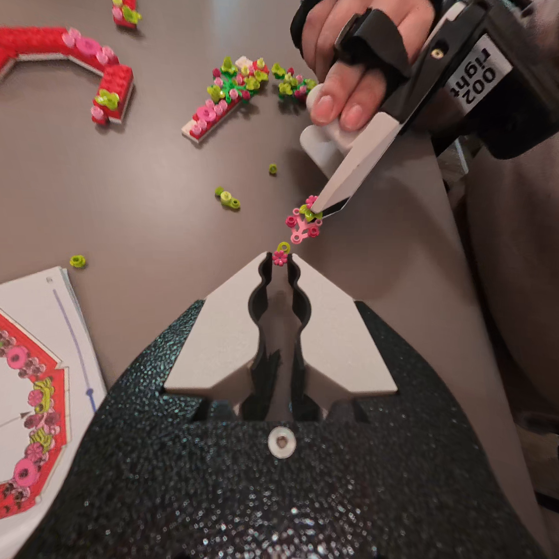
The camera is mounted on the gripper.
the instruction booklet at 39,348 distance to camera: 0.123 m
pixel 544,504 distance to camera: 0.574 m
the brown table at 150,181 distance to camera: 0.175 m
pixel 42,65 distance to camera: 0.179 m
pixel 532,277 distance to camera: 0.187 m
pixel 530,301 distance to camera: 0.188 m
